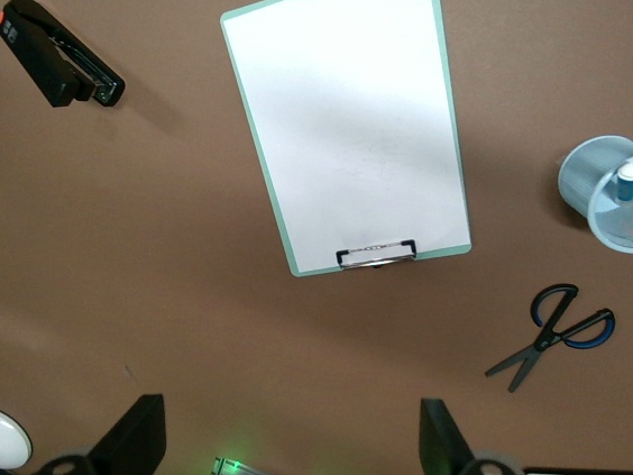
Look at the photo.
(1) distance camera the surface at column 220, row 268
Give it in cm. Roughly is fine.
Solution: Approx. 58 centimeters.
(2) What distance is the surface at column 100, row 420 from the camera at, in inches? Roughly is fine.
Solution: Approx. 29 inches.
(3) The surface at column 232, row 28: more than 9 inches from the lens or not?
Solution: Yes.
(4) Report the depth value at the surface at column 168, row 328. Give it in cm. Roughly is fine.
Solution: Approx. 63 centimeters.
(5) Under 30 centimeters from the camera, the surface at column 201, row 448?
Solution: No.
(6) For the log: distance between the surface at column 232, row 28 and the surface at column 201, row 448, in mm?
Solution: Approx. 632 millimeters.
